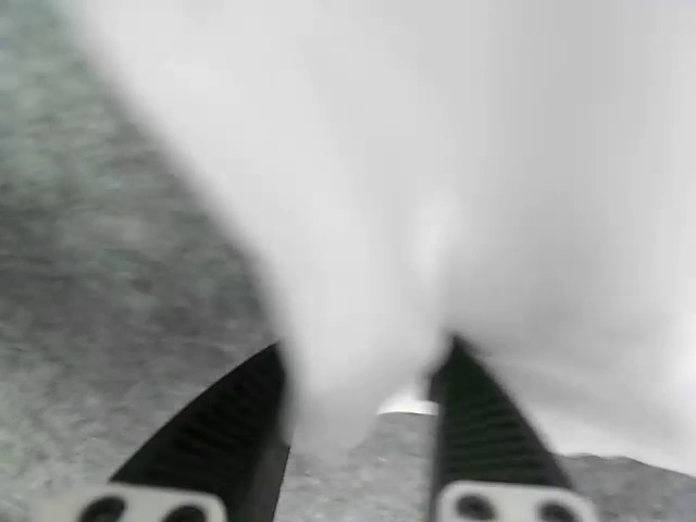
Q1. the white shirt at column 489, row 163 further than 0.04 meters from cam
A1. Yes.

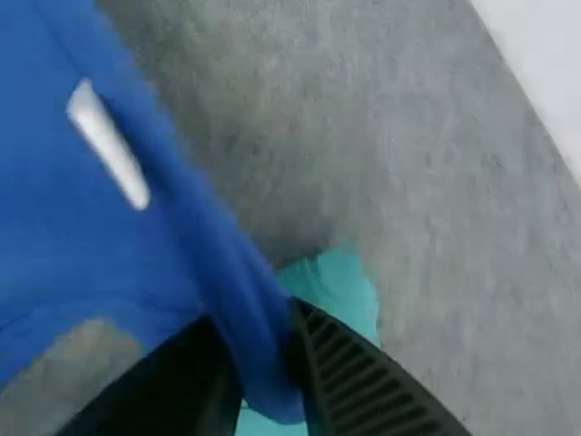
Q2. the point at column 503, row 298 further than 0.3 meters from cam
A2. Yes.

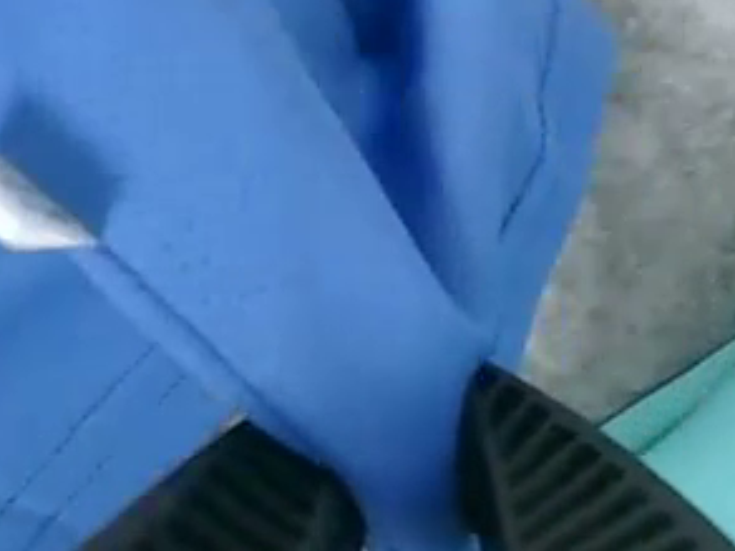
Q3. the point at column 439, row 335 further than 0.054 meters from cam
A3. Yes.

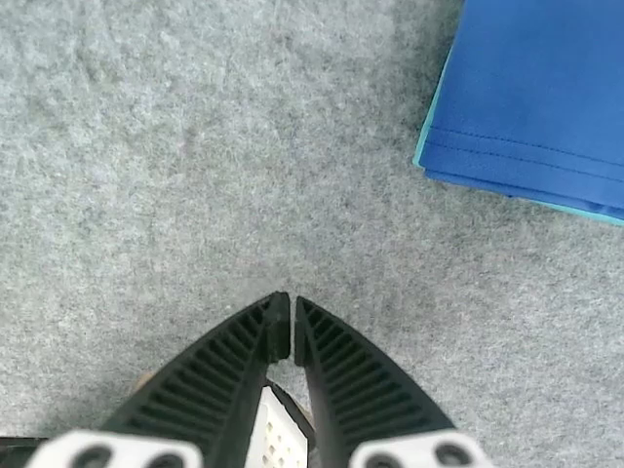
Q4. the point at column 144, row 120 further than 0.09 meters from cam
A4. Yes.

